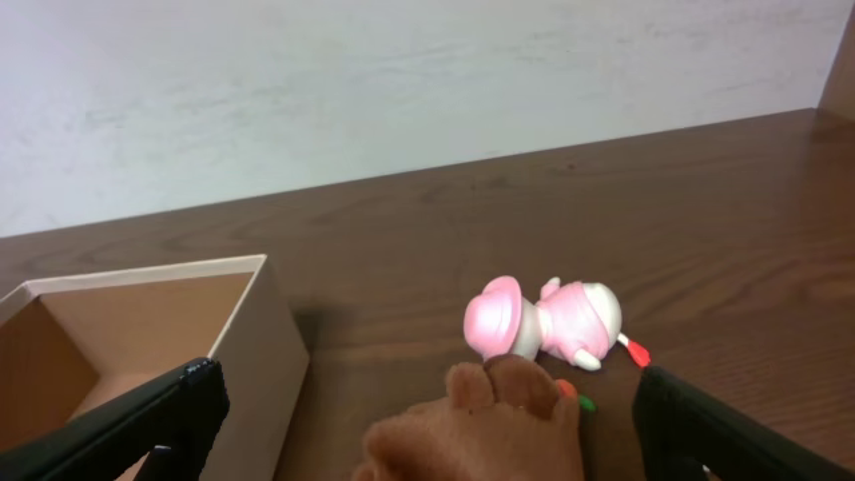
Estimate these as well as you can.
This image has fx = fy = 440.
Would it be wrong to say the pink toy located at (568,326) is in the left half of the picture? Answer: yes
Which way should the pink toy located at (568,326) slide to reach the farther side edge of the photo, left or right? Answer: left
